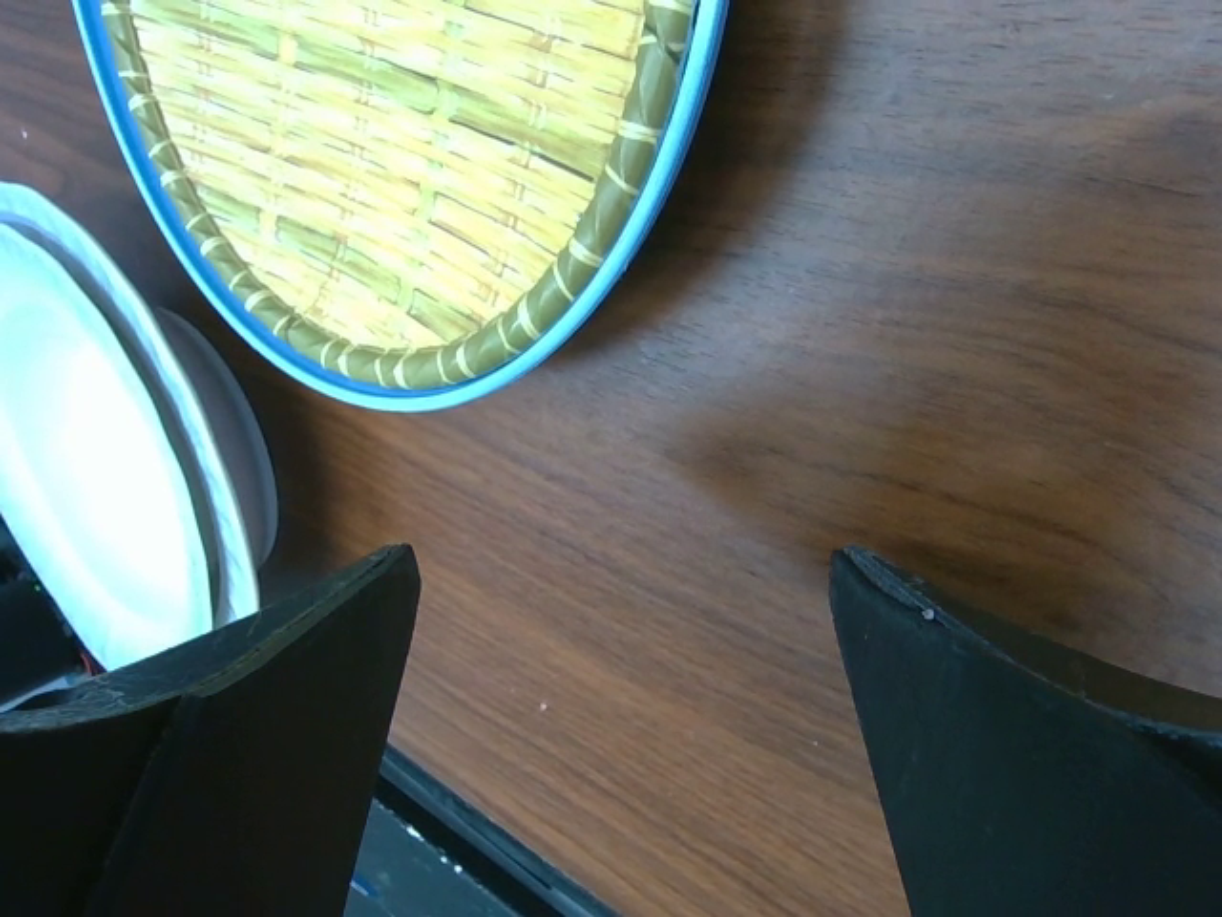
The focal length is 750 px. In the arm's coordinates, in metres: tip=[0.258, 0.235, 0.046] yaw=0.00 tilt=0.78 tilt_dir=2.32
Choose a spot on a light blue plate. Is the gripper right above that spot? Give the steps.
Light blue plate: at (659, 176)
Spot straight below the gripper: (706, 503)
Error right in the picture ≈ 0.003 m
Error up in the picture ≈ 0.071 m
Picture right, in the arm's axes = (cos(yaw), sin(yaw)) = (cos(0.00), sin(0.00)) = (1.000, 0.000)
Picture up, in the arm's axes = (-sin(yaw), cos(yaw)) = (0.000, 1.000)
Move = error right * picture right + error up * picture up = 0.003 * (1.000, 0.000) + 0.071 * (0.000, 1.000) = (0.003, 0.071) m
New position = tip + move = (0.258, 0.235) + (0.003, 0.071) = (0.261, 0.306) m
Distance to move = sqrt(0.003^2 + 0.071^2) = 0.071 m
Lined up (within 0.02 m)? 0.071 >= 0.02, so no
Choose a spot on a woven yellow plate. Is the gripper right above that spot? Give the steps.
Woven yellow plate: at (405, 180)
Spot straight below the gripper: (706, 503)
Error right in the picture ≈ -0.074 m
Error up in the picture ≈ 0.073 m
Picture right, in the arm's axes = (cos(yaw), sin(yaw)) = (cos(0.00), sin(0.00)) = (1.000, 0.000)
Picture up, in the arm's axes = (-sin(yaw), cos(yaw)) = (0.000, 1.000)
Move = error right * picture right + error up * picture up = -0.074 * (1.000, 0.000) + 0.073 * (0.000, 1.000) = (-0.074, 0.073) m
New position = tip + move = (0.258, 0.235) + (-0.074, 0.073) = (0.184, 0.308) m
Distance to move = sqrt((-0.074)^2 + 0.073^2) = 0.104 m
Lined up (within 0.02 m)? 0.104 >= 0.02, so no
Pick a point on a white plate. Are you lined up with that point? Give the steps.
White plate: at (96, 497)
Spot straight below the gripper: (706, 503)
Error right in the picture ≈ -0.265 m
Error up in the picture ≈ -0.046 m
Picture right, in the arm's axes = (cos(yaw), sin(yaw)) = (cos(0.00), sin(0.00)) = (1.000, 0.000)
Picture up, in the arm's axes = (-sin(yaw), cos(yaw)) = (0.000, 1.000)
Move = error right * picture right + error up * picture up = -0.265 * (1.000, 0.000) + (-0.046) * (0.000, 1.000) = (-0.265, -0.046) m
New position = tip + move = (0.258, 0.235) + (-0.265, -0.046) = (-0.007, 0.189) m
Distance to move = sqrt((-0.265)^2 + (-0.046)^2) = 0.269 m
Lined up (within 0.02 m)? 0.269 >= 0.02, so no
